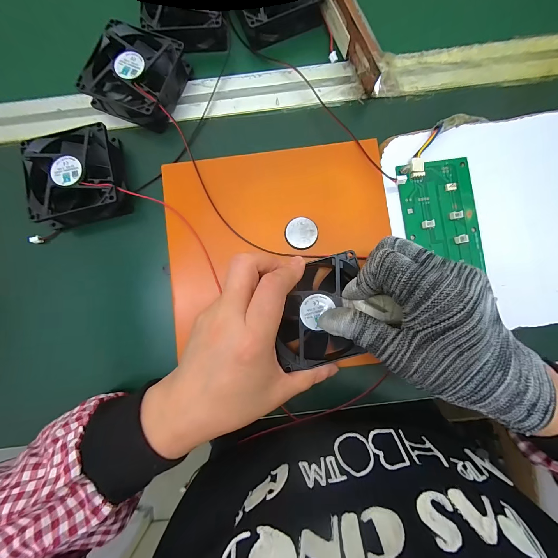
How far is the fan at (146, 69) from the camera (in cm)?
25.4
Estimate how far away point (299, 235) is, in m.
0.231
